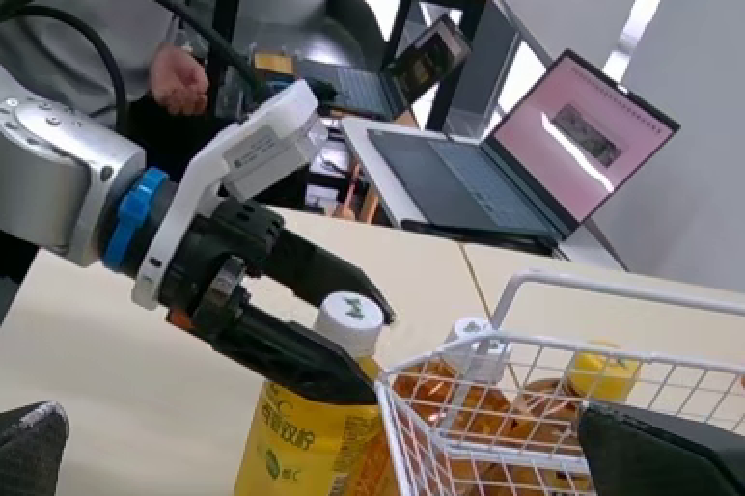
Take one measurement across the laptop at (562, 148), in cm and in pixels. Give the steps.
Physical size ≈ 35.5 cm
Opposite edges: (419, 209), (654, 110)
Size in pixels = √((654 − 419)² + (209 − 110)²) = 255 px
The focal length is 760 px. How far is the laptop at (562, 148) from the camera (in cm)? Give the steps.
Depth = focal length × physical size ÷ size in pixels = 760 × 35.5 ÷ 255 = 105.8 cm
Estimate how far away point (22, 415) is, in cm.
9.0
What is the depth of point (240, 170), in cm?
30.2
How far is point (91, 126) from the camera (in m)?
0.328
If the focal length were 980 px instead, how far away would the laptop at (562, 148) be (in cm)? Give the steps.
Depth = focal length × physical size ÷ size in pixels = 980 × 35.5 ÷ 255 = 136.4 cm
